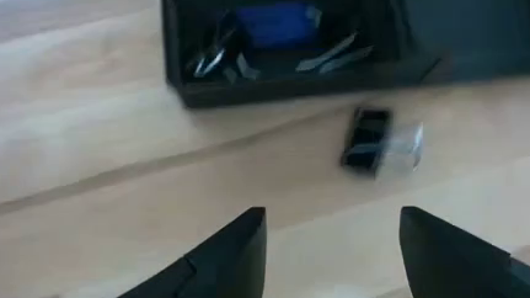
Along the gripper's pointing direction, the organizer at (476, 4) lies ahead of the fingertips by 14 cm.
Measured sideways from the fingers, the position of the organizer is 9 cm right.
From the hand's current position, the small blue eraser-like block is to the left.
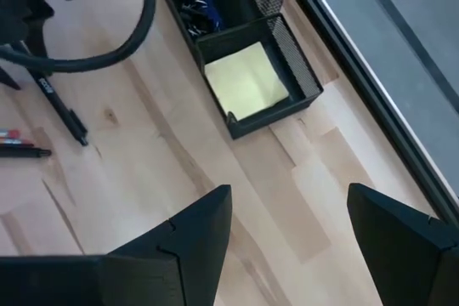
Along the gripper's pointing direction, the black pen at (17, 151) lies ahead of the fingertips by 15 cm.
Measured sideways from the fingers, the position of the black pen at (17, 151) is 26 cm left.
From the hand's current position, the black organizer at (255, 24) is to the left.
